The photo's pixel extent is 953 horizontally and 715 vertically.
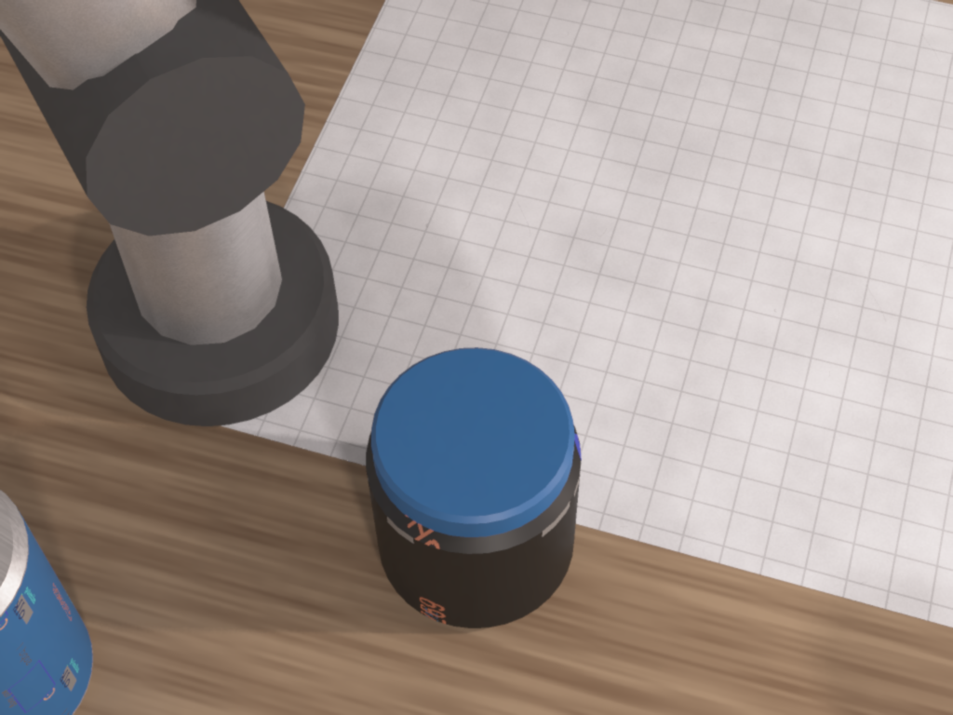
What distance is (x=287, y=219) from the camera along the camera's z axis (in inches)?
27.80

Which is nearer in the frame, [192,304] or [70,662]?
[70,662]

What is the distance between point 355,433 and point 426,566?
0.375ft

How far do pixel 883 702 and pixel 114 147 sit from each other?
0.37 meters

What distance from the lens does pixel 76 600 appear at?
25.24 inches

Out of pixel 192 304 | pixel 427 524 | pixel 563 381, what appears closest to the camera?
pixel 427 524

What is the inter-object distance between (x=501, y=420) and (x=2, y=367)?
0.872 ft

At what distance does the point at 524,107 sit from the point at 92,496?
0.30m

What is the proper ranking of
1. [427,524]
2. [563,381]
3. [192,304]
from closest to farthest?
[427,524]
[192,304]
[563,381]

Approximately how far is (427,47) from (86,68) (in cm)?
32.2

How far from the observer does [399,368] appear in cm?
70.2

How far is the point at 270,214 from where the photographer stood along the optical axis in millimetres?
708

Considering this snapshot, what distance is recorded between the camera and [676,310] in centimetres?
71.7

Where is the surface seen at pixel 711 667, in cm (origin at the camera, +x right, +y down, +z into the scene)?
(9.6, 12.7, 62.1)

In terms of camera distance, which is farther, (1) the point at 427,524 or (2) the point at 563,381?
(2) the point at 563,381

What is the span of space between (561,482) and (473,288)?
0.597 ft

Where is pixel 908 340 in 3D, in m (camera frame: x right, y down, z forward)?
(0.201, -0.008, 0.706)

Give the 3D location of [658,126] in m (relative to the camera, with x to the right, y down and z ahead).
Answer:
(0.094, -0.119, 0.780)

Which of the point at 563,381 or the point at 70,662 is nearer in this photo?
the point at 70,662

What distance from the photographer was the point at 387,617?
63.5 centimetres

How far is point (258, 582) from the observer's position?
0.64 meters

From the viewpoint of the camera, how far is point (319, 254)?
0.69 m

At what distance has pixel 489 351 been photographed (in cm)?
59.1
